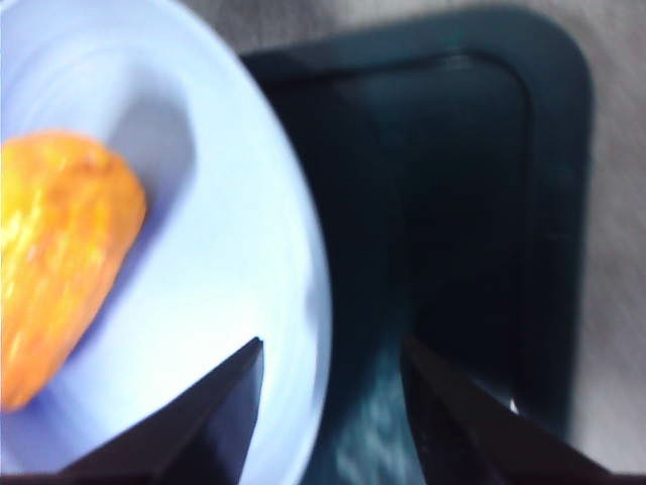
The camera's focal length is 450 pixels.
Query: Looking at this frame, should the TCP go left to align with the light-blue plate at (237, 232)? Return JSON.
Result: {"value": true}
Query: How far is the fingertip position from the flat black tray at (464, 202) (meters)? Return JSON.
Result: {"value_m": 0.053}
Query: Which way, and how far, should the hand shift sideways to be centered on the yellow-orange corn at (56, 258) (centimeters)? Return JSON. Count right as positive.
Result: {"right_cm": -8.5}
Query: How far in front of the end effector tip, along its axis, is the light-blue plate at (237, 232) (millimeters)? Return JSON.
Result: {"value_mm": 39}
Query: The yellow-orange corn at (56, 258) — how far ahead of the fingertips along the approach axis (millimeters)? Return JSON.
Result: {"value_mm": 24}
